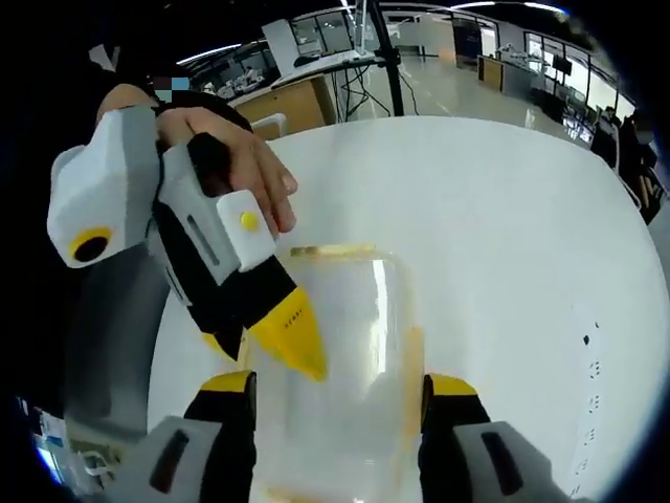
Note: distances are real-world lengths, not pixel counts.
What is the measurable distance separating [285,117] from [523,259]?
1117mm

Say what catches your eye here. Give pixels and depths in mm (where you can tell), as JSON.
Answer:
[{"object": "clear box", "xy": [340, 366]}, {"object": "white table", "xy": [504, 231], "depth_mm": 208}]

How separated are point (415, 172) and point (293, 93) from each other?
63.64 inches

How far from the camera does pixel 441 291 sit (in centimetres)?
19.6

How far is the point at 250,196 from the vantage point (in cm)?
8.4

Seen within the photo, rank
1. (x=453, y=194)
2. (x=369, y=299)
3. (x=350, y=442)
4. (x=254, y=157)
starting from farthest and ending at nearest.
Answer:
(x=453, y=194) → (x=369, y=299) → (x=350, y=442) → (x=254, y=157)

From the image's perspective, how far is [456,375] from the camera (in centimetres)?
15.4

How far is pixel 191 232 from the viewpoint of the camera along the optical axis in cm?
7.7

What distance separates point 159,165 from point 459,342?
24.0 cm

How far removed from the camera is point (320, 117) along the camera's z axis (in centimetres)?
147.1

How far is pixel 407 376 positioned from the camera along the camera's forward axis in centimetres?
16.5

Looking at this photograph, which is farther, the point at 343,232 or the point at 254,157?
the point at 343,232

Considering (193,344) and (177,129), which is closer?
(177,129)

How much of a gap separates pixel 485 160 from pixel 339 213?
0.886 ft

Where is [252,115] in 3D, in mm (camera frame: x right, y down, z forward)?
(-696, -1264, 1416)

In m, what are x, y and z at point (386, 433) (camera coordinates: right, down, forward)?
(0.042, 0.139, 0.144)

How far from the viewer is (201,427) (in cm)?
4.9

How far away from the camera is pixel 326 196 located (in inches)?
11.82
